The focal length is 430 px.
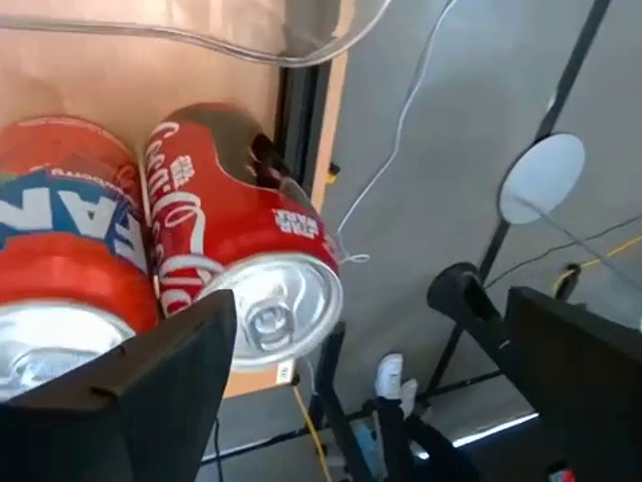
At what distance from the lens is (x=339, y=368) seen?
6.385ft

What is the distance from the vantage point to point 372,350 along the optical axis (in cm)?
195.5

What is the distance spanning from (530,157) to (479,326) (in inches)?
26.49

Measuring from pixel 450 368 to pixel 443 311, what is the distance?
60.1 centimetres

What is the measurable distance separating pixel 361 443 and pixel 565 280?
4.361ft

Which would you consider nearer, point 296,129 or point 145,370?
point 145,370

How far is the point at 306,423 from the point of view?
2119mm

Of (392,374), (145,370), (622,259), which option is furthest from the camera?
(622,259)

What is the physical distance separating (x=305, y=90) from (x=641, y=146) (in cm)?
213.7

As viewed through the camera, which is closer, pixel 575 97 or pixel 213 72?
pixel 213 72

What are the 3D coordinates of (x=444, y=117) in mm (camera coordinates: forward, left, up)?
(1359, -386, 386)

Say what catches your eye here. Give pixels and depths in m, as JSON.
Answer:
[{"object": "red Fanta can", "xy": [35, 255], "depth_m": 0.122}, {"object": "Coca-Cola can", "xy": [248, 255], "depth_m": 0.136}]

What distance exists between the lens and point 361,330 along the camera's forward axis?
1839mm

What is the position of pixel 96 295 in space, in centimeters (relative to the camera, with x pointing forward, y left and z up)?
(12.6, 6.5, -1.6)

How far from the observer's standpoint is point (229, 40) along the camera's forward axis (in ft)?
0.679

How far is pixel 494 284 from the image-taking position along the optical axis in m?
2.013

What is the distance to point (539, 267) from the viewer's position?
82.01 inches

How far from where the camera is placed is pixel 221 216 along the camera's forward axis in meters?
0.143
